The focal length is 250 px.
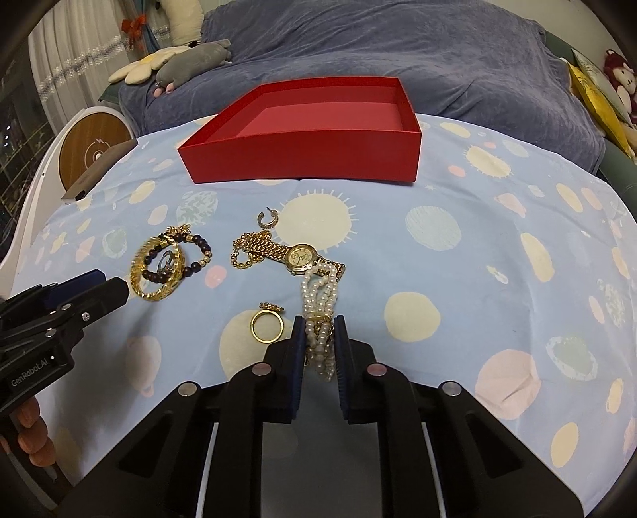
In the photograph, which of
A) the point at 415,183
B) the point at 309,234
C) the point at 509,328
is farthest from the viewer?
the point at 415,183

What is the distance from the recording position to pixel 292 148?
19.7 centimetres

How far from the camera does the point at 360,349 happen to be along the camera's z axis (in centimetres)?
9.0

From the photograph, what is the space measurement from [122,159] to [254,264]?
49.3 centimetres

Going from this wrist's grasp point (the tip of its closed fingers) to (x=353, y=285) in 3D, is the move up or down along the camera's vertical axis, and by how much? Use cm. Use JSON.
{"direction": "up", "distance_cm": 1.9}

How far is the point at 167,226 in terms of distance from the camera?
0.209 metres

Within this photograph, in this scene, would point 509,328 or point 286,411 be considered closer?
point 286,411

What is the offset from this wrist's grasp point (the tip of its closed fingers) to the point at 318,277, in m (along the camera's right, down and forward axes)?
(-0.001, -0.024, 0.029)

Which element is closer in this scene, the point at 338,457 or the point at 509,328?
the point at 338,457

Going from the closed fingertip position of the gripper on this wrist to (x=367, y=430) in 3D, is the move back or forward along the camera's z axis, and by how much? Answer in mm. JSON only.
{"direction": "back", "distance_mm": 30}

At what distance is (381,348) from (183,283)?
14.6 centimetres

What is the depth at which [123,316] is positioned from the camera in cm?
15.2

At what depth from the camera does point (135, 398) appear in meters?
0.111

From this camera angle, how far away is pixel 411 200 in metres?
0.195

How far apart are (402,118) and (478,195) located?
6.02 inches

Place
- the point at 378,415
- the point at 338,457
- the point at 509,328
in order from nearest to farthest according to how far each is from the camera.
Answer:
the point at 378,415
the point at 338,457
the point at 509,328

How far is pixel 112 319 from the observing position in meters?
0.150

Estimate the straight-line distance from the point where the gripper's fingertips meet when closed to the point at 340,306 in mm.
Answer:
21

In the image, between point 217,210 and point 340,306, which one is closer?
point 340,306

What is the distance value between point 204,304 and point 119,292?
0.062 meters

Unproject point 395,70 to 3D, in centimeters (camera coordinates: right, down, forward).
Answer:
(24.3, -59.3, 57.6)

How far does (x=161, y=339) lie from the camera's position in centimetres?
13.9

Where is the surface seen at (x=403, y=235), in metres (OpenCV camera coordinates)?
(0.063, -0.017, 0.173)

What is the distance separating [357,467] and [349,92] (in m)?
0.452

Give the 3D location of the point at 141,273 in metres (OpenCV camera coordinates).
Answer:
(-0.157, 0.013, 0.176)

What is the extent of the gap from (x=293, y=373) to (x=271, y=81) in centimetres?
90.3

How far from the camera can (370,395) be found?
0.066 m
